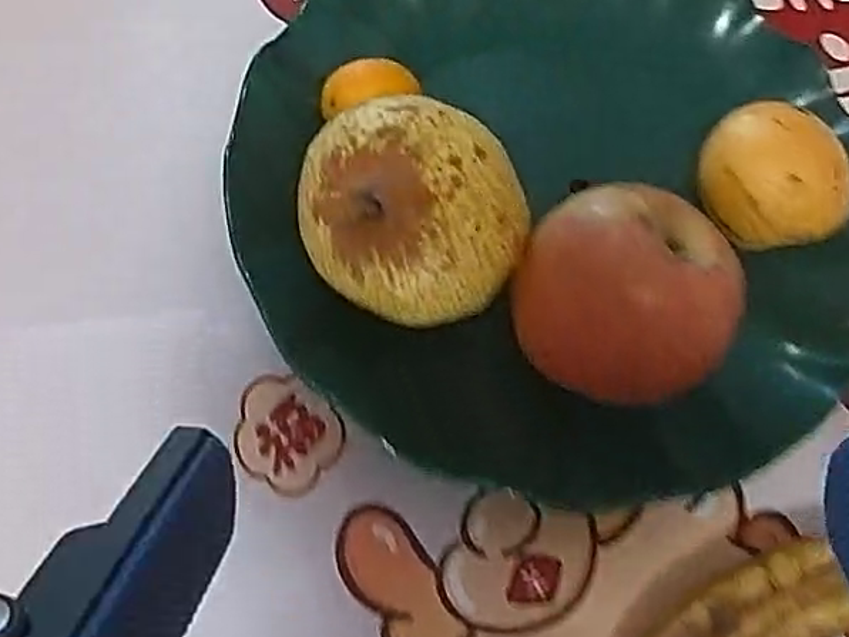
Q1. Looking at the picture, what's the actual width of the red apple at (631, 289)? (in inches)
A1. roughly 2.6 in

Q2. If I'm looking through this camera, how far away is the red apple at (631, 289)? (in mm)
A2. roughly 242 mm

